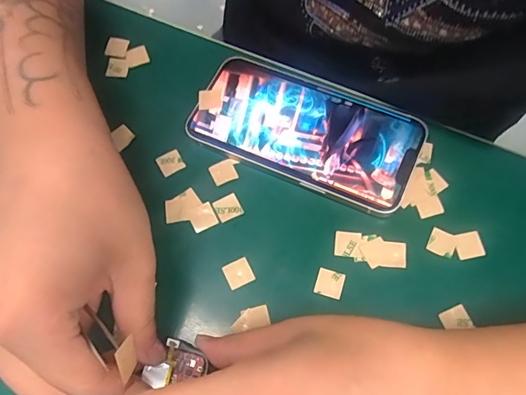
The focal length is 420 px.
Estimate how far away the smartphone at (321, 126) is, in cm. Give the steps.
Edge pixels: (207, 87), (413, 169)
Physical size parallel to the image plane ≈ 14.4 cm
Size in the image = sqrt((413 - 207)^2 + (169 - 87)^2) = 222 px
Depth = focal length * physical size / size in the image = 420 * 14.4 / 222 = 27.2 cm
